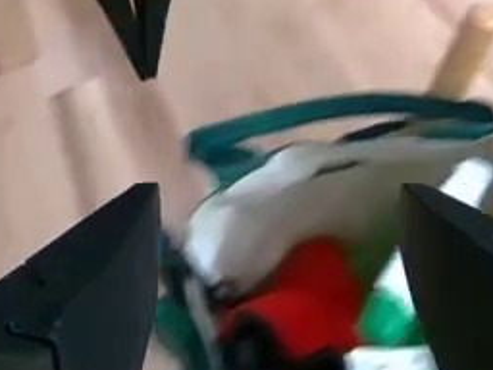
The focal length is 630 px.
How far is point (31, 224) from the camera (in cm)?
44.5
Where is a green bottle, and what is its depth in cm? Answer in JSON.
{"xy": [388, 328], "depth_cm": 21.5}
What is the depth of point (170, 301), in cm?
24.3
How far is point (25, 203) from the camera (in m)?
0.455
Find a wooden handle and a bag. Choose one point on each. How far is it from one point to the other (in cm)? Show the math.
Wooden handle: pixel (482, 24), depth ≈ 27.0 cm
Bag: pixel (303, 191), depth ≈ 29.5 cm
Difference across the image ≈ 10.7 cm
Depth difference = 29.5 − 27.0 = 2.5 cm
Straight-line distance = √(difference across the image² + depth difference²) = √(10.7² + 2.5²) = 11.0 cm
